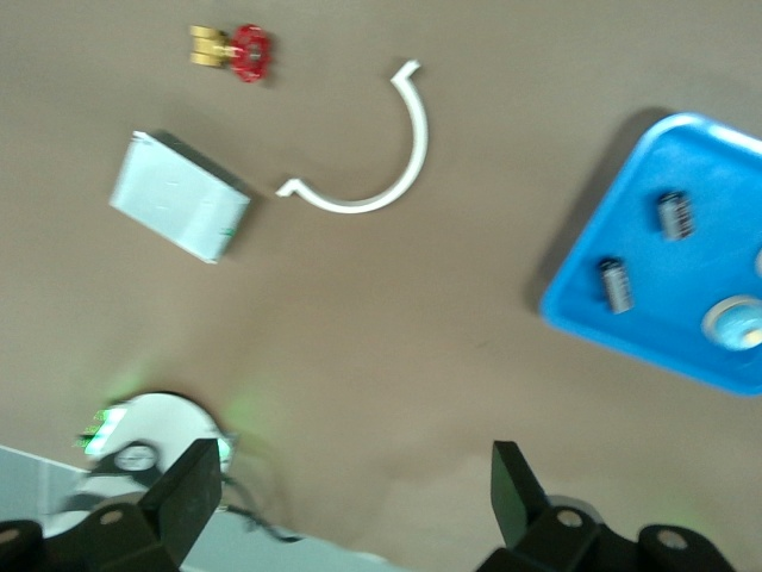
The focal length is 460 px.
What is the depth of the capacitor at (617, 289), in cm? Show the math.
Physical size ≈ 6.7 cm
Opposite edges: (609, 258), (624, 311)
Size in pixels = sqrt((624 - 609)^2 + (311 - 258)^2) = 55 px
Depth = focal length * physical size / size in pixels = 460 * 6.7 / 55 = 56.0 cm
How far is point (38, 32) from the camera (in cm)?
47.7
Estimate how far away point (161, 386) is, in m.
0.690
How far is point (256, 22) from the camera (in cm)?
45.8
